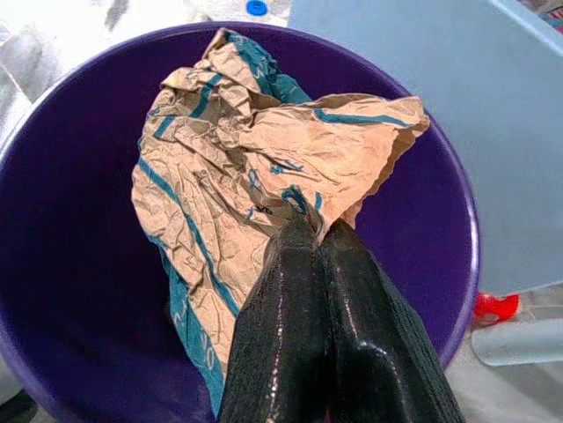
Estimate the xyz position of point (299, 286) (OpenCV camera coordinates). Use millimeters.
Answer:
(3, 14, 64)

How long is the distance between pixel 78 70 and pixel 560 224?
1.136ft

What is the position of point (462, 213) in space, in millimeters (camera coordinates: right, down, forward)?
(115, 5, 226)

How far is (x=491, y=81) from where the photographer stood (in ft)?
0.84

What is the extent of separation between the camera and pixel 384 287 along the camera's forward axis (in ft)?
0.22

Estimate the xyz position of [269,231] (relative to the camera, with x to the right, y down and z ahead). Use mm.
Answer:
(-4, 8, 118)

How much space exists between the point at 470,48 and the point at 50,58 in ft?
3.56

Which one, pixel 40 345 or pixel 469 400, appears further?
pixel 469 400

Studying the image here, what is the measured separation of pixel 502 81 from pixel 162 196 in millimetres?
245

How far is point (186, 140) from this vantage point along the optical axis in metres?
0.15

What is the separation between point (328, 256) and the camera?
7.3cm

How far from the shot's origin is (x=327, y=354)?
0.06 meters

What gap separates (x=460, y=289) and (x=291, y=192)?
0.532ft

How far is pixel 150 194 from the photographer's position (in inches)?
6.03

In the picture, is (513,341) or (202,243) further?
(513,341)

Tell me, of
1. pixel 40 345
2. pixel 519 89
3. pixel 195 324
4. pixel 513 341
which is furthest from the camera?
pixel 513 341

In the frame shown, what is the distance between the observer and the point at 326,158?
0.330 ft

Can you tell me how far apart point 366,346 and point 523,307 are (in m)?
0.88

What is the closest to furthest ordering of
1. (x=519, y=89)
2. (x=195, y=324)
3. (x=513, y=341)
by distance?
(x=195, y=324) → (x=519, y=89) → (x=513, y=341)

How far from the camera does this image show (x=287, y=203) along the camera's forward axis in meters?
0.10

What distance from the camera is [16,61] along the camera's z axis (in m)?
0.95

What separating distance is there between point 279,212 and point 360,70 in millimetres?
186

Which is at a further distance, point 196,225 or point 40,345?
point 40,345
